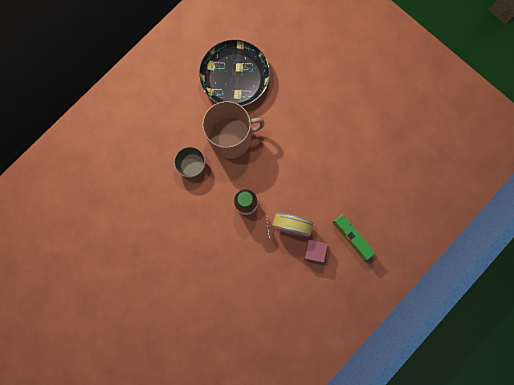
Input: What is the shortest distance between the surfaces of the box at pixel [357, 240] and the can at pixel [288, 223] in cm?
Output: about 5 cm
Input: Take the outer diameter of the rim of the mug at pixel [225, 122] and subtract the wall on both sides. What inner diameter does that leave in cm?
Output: about 10 cm
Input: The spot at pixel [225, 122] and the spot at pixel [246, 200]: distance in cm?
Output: about 22 cm
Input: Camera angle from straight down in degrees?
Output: about 8°
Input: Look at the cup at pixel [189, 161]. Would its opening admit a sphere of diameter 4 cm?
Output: yes
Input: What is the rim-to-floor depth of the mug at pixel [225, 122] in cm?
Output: about 10 cm
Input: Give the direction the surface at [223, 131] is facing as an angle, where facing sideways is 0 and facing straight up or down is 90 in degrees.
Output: about 90°
